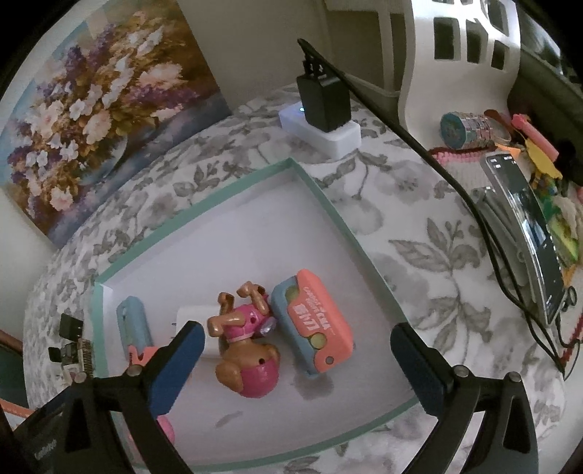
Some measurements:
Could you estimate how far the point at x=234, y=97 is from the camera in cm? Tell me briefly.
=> I'd say 36.2 centimetres.
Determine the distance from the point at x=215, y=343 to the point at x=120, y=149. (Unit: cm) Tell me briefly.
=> I get 42.3 centimetres.
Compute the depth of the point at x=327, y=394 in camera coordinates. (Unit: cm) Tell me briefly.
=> Maybe 13.5 centimetres.
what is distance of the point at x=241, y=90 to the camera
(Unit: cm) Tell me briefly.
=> 35.9 centimetres from the camera.
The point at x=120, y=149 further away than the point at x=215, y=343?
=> yep
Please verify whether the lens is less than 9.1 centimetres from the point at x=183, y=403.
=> nope
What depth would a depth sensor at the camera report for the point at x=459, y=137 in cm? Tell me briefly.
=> Estimated at 20.5 centimetres.
